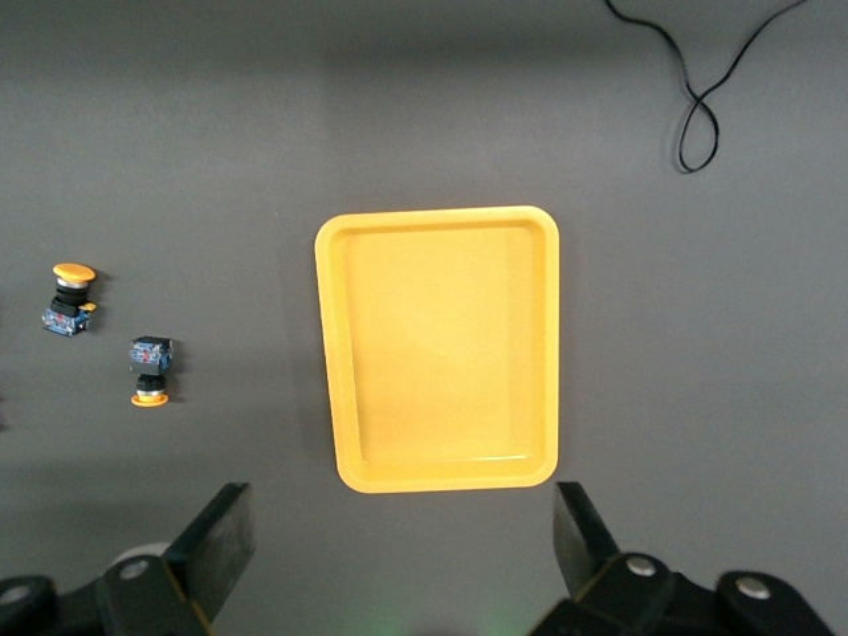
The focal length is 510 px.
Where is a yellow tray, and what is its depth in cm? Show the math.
Location: (440, 298)
Opposite edges: (435, 211), (448, 489)
Apparent size = √((448 - 435)² + (489 - 211)²) = 278 px
Physical size ≈ 33.3 cm
Depth = focal length · physical size / apparent size = 510 · 33.3 / 278 = 61.1 cm
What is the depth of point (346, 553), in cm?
68.2
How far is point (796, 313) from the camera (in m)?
0.599
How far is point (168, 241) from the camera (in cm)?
59.2
